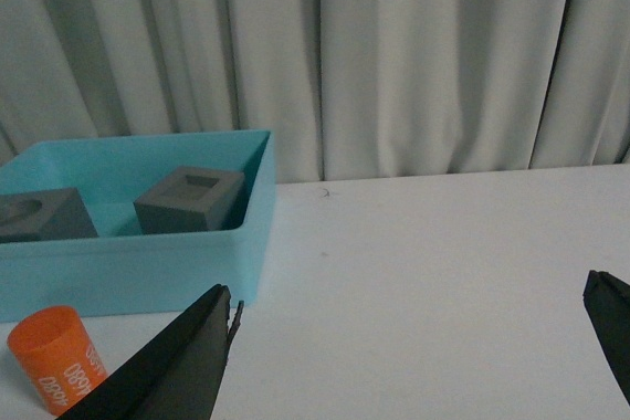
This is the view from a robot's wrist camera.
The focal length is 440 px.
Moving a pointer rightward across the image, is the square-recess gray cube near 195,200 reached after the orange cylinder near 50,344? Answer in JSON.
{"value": "yes"}
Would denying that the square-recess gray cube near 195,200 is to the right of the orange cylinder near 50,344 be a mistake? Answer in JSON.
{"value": "yes"}
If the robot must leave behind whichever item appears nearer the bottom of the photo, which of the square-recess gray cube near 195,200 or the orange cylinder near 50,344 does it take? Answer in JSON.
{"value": "the square-recess gray cube"}
